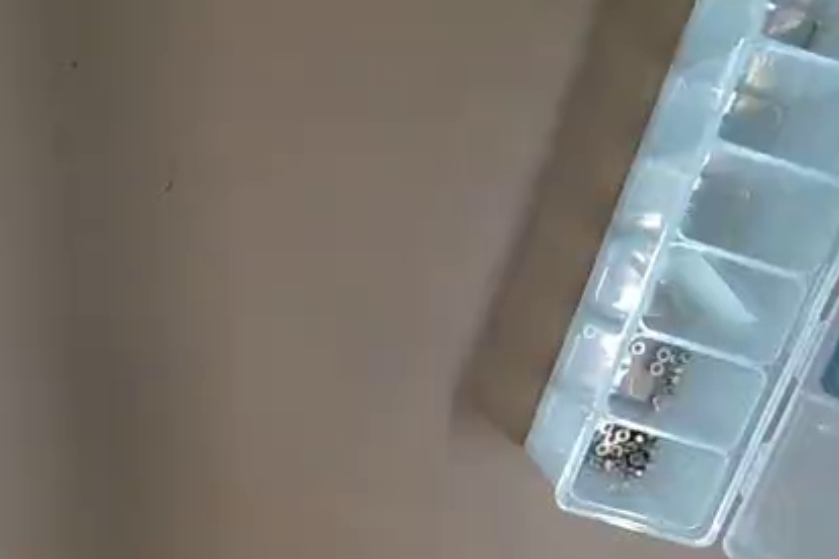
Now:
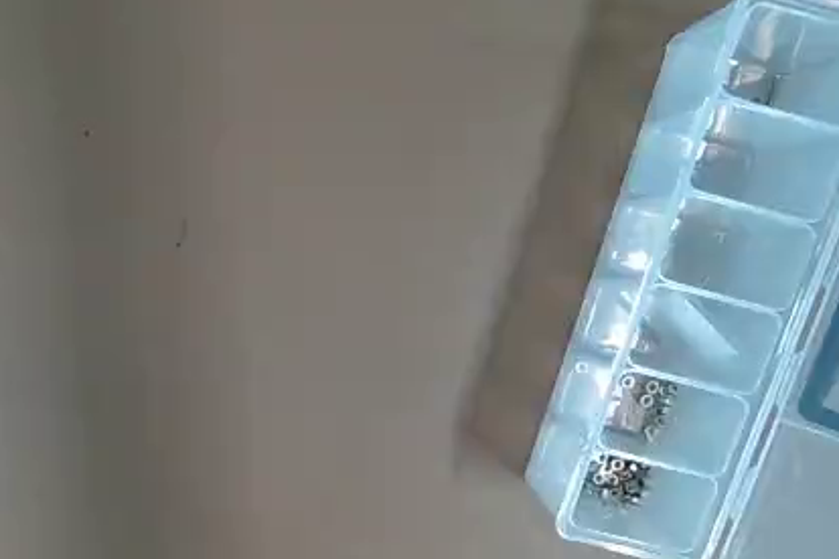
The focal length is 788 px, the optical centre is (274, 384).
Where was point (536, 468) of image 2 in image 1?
[536, 437]
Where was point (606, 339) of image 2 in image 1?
[618, 302]
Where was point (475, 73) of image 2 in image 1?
[490, 11]
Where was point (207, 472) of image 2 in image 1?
[193, 430]
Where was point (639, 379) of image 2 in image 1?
[650, 345]
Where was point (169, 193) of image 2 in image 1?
[159, 132]
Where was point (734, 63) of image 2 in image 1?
[772, 7]
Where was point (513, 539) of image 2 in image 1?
[510, 510]
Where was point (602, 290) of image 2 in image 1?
[616, 250]
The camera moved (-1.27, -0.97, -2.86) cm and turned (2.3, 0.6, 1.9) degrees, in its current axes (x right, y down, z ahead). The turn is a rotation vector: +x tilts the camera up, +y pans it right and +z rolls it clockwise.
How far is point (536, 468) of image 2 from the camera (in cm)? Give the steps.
Match in image 1: (536, 437)
Lens distortion: small
Without the rotation = (536, 437) rotated by (-2.3, -0.6, -1.9) degrees = (530, 460)
Shift in y = 460 - 468 = -8 px, too small to triangulate
Depth by eye ~ 59.8 cm
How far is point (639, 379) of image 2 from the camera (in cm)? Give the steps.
Match in image 1: (650, 345)
Lens distortion: small
Without the rotation = (650, 345) rotated by (-2.3, -0.6, -1.9) degrees = (638, 365)
Shift in y = 365 - 379 = -14 px
Pixels from centre = 365 - 384 = -19 px
Depth = (focal length * move down - pixels from centre * move ahead) / shift = (788 * (-0.97) - (-19) * (-2.86)) / (-14) = (-764.36 - 54.34) / (-14) = -818.7 / (-14) = 58.5 cm
